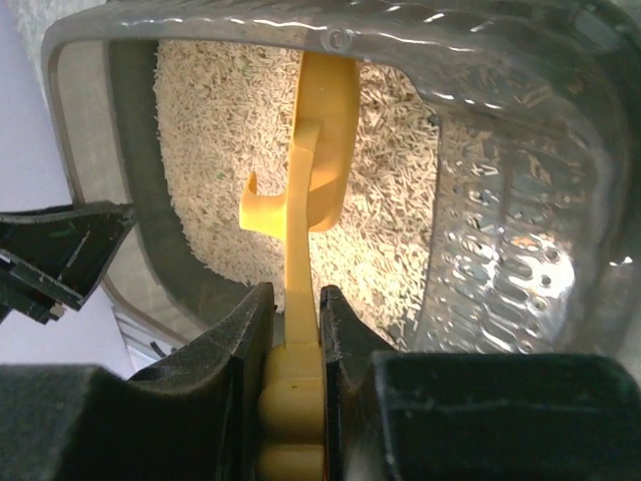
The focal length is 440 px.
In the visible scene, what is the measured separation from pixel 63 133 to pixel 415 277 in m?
0.254

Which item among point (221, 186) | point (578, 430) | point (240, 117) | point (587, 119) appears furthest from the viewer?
point (221, 186)

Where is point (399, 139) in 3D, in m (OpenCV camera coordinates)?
(0.044, -0.057, 0.246)

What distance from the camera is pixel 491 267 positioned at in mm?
169

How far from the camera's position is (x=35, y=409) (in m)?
0.032

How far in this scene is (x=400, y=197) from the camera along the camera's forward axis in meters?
0.258

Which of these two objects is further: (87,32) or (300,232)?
(87,32)

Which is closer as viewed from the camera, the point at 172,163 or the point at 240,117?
the point at 240,117

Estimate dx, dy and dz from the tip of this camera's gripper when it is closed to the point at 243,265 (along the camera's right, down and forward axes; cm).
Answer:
(-6.2, 0.4, 24.0)

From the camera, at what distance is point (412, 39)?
5.50 inches

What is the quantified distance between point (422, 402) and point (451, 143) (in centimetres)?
14.8

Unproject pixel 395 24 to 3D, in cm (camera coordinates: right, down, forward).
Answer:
(2.5, -7.1, 14.2)

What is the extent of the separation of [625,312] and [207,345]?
0.155 m

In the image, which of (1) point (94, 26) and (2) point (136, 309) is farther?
(2) point (136, 309)

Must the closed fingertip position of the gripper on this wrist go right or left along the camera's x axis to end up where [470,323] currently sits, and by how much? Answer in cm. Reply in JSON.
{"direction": "right", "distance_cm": 7.0}

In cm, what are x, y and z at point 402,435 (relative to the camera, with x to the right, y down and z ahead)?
(0.6, 1.4, 3.1)

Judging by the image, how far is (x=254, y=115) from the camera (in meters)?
0.317

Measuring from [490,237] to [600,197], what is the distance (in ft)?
0.128

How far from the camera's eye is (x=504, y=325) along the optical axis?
174mm

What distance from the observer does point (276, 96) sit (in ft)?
0.970

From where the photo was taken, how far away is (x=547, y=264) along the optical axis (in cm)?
15.6

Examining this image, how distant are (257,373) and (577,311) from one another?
13.5 centimetres

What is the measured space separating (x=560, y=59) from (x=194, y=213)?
32.2cm

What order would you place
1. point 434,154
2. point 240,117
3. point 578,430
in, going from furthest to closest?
point 240,117, point 434,154, point 578,430

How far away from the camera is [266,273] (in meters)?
0.379

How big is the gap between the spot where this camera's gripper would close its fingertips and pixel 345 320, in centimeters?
4.8

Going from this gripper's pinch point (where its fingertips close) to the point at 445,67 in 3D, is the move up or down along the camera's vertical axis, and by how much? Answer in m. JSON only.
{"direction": "up", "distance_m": 0.073}
